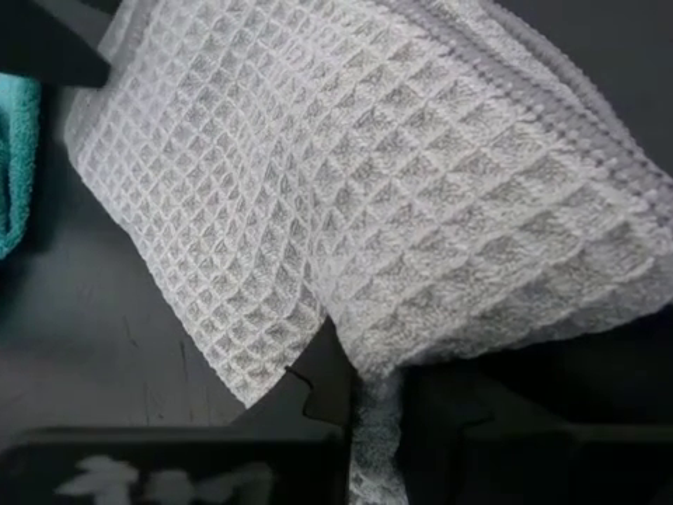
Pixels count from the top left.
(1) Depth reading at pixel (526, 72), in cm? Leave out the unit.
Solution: 8.7
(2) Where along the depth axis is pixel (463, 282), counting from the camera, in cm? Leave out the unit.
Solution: 7.5
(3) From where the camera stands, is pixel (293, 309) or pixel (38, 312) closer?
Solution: pixel (293, 309)
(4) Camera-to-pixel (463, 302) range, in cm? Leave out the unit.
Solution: 7.5
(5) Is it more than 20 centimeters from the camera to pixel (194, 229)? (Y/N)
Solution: N
